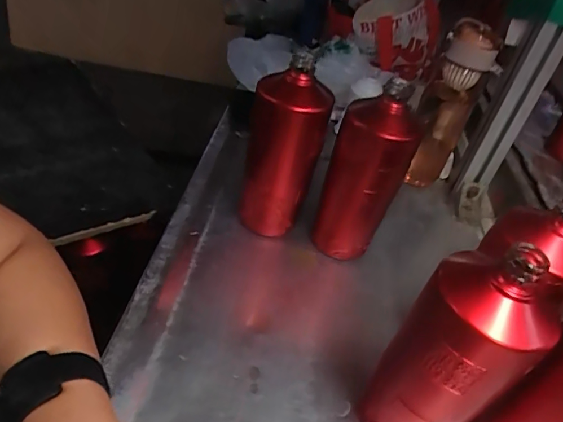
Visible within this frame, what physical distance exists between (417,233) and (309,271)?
0.228 meters

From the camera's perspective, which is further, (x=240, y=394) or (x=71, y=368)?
(x=240, y=394)

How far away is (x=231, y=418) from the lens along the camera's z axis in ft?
1.246

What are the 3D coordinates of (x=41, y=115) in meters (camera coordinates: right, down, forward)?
(-0.502, -0.200, 0.942)

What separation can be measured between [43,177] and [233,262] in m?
0.449

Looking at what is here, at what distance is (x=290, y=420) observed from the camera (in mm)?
392

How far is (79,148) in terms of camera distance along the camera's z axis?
837mm

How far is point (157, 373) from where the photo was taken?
0.395 m

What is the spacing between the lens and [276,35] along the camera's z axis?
3.464ft

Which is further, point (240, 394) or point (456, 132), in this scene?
point (456, 132)

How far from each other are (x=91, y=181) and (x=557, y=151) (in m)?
0.900

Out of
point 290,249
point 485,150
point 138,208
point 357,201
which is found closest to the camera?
point 357,201

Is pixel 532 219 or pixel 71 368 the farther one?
pixel 532 219

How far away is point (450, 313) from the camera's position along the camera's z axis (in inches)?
11.55

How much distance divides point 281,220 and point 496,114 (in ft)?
1.196

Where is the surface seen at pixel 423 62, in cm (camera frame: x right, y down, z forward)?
(31.1, -32.5, 98.8)

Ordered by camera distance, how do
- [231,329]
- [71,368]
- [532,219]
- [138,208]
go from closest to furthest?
[71,368], [532,219], [231,329], [138,208]

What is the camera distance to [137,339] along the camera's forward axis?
0.412 meters

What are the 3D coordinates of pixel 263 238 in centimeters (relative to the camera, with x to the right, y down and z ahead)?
(-2.3, 3.4, 55.8)

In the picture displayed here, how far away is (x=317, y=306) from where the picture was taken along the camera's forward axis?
1.625 ft

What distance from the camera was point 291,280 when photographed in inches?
20.46

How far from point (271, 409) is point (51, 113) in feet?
2.717

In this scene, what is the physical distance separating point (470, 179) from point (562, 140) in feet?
1.186
